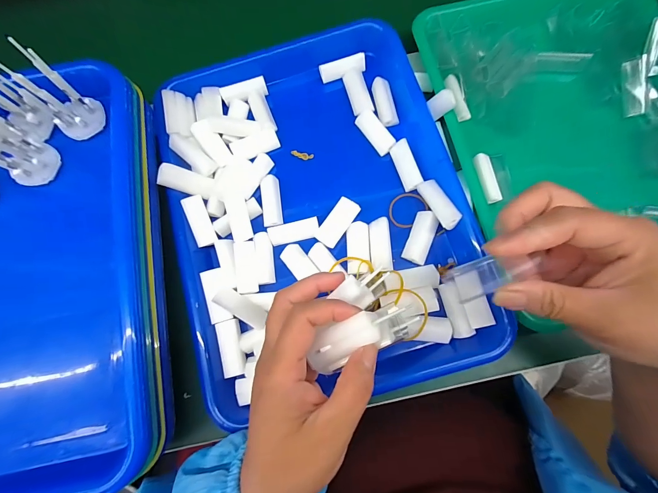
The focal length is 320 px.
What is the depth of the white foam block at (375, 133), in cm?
30.2
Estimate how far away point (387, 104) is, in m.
0.300
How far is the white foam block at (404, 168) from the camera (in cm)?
29.4
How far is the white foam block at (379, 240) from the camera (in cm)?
27.7
